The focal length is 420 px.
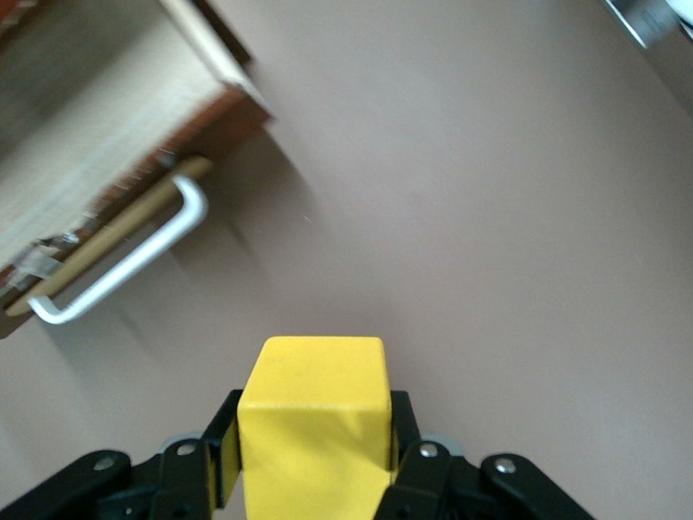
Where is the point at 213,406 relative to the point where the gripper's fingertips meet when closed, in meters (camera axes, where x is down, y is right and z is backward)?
(0.106, -0.144, -0.312)

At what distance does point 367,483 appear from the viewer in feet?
0.439

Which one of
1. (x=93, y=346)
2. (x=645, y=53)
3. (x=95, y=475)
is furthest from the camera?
(x=93, y=346)

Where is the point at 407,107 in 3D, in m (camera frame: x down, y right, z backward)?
(-0.162, 0.061, -0.440)

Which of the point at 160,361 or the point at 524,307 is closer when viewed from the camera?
the point at 524,307

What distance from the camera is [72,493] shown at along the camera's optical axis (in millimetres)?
97

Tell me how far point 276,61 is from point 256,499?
17.23 inches

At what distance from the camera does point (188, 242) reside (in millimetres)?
473

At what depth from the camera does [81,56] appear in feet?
1.147

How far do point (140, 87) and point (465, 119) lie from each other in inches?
12.08

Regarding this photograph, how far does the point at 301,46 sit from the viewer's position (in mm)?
451

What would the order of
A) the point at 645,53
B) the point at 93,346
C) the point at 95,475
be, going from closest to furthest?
the point at 95,475
the point at 645,53
the point at 93,346

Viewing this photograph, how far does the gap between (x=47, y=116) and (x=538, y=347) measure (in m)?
0.508

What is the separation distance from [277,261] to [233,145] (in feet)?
0.551

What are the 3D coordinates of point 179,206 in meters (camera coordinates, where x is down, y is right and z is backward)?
(-0.044, -0.135, -0.331)

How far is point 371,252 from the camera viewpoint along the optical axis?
449 millimetres

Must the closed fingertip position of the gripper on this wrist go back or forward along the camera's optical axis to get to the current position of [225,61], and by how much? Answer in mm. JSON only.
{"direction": "forward", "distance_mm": 126}

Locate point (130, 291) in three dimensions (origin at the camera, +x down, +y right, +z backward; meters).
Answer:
(0.035, -0.254, -0.483)

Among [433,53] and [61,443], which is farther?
[61,443]

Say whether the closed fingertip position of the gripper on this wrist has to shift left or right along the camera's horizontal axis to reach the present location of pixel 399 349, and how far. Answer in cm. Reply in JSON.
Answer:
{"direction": "right", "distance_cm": 6.4}

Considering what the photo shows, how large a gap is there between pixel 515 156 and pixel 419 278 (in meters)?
0.160

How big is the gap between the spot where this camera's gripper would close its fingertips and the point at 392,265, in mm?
294

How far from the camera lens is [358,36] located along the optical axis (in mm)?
443

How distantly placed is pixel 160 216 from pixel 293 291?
6.73 inches

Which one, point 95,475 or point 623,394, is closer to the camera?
point 95,475

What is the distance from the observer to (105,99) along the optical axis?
350mm

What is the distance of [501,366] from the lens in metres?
0.436
